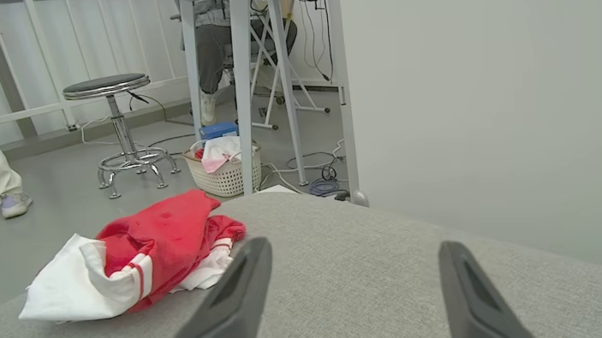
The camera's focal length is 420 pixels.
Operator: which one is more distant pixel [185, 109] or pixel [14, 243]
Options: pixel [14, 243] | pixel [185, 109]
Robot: pixel [185, 109]
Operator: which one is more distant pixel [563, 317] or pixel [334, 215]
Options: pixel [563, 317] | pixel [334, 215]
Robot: pixel [334, 215]
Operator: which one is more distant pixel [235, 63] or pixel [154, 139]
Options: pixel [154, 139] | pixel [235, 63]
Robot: pixel [154, 139]
